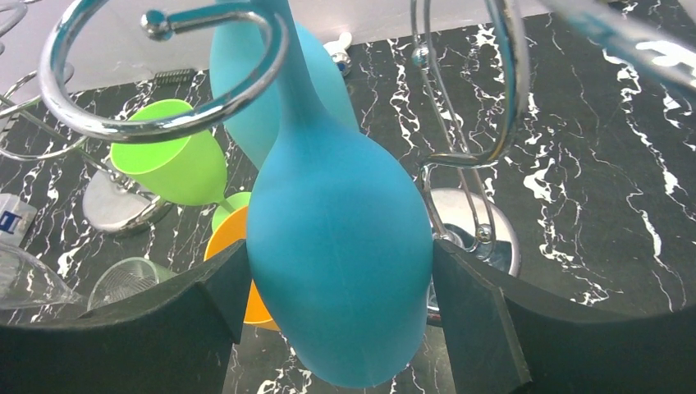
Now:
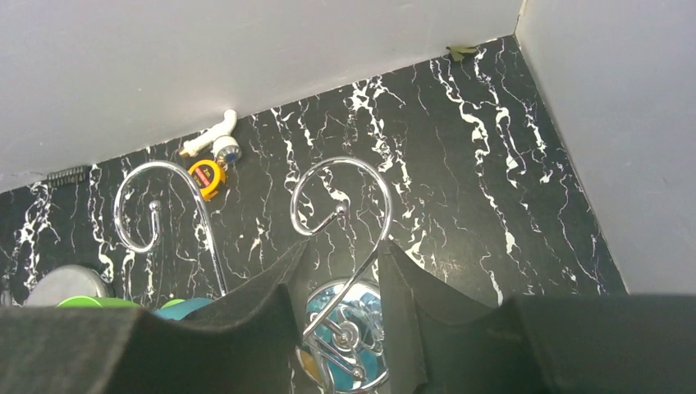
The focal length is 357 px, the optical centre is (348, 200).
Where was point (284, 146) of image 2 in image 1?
[396, 69]
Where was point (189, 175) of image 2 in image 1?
hidden
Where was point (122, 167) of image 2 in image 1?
hidden
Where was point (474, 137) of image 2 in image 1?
[621, 77]
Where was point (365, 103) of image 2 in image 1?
[491, 41]
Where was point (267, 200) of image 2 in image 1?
[369, 113]
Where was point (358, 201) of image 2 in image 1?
[472, 123]
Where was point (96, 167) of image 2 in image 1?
[201, 72]
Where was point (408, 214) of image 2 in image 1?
[532, 141]
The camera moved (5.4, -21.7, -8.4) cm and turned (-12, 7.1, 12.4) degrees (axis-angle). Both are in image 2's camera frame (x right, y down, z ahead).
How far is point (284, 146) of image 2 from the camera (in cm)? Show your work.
Match in image 1: (396, 69)
Lens distortion: small
Without the rotation = (396, 69) rotated by (12, -7.1, -12.4) degrees = (314, -26)
Shift in y = -26 - 146 = -172 px
Pixels from centre = -26 - 200 = -226 px
Depth = (focal length * move down - pixels from centre * move ahead) / shift = (357 * (-21.7) - (-226) * (-8.4)) / (-172) = (-7746.9 - 1898.4) / (-172) = -9645.3 / (-172) = 56.1 cm
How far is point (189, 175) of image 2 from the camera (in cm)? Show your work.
Match in image 1: hidden, so can't triangulate
Depth by eye ~ 55.1 cm
